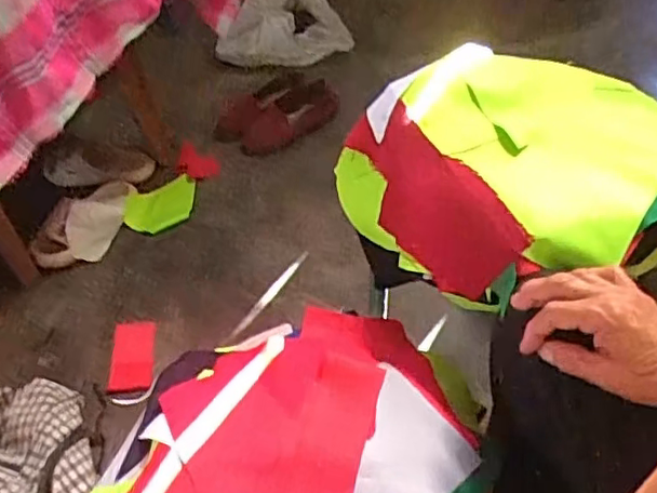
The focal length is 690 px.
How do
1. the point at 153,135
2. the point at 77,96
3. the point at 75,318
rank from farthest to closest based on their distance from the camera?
the point at 153,135, the point at 75,318, the point at 77,96

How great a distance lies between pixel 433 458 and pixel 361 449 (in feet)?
0.218

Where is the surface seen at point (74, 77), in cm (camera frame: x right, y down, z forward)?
(-39.3, -26.1, 107.4)

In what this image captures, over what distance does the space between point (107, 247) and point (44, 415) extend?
1.436ft

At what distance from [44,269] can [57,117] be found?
15.47 inches

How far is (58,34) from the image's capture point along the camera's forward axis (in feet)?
3.365

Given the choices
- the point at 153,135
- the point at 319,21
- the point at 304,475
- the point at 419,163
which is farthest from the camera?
the point at 319,21

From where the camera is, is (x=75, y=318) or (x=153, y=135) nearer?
(x=75, y=318)

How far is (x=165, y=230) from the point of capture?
1.414 metres

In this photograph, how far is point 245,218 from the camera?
137.6 centimetres

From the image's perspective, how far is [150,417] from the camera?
64.9cm

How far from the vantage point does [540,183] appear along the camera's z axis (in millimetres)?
668

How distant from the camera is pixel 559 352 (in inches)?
20.05

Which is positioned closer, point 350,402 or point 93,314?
point 350,402

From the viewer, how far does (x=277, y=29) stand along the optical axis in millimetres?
1985

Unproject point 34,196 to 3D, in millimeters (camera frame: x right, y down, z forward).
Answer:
(-554, -95, 1310)

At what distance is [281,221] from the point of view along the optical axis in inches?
53.80

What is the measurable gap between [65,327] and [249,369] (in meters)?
0.749

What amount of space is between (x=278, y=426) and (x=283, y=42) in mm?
1597

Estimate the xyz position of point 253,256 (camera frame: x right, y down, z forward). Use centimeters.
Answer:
(-14.8, 2.0, 136.3)

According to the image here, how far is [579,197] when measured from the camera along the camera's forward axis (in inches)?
26.16

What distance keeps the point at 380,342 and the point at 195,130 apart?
109.5cm

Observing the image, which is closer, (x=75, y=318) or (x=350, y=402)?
(x=350, y=402)
